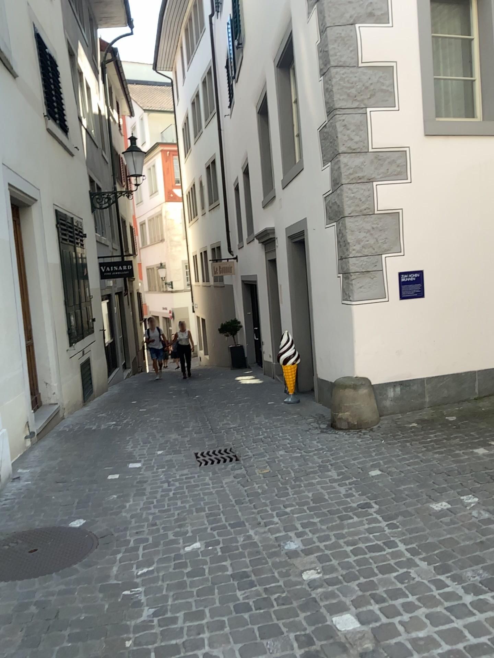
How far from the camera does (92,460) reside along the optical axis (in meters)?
4.95

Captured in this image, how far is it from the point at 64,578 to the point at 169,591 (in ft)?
2.03

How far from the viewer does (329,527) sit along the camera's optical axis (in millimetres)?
3207

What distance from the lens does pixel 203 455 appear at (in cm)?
488

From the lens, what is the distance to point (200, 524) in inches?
135

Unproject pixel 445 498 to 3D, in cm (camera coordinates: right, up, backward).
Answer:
(122, -106, -340)

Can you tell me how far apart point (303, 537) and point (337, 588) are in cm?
56

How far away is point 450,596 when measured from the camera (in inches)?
94.1

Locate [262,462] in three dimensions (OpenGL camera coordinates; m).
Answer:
(0.12, -1.13, -4.56)

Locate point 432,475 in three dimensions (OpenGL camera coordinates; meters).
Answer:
(1.28, -1.03, -3.82)

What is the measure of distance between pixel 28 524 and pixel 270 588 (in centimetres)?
185

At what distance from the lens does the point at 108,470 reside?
464 centimetres

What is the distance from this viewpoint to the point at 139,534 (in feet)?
11.0

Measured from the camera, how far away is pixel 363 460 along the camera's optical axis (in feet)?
14.2

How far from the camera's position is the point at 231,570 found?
281 cm
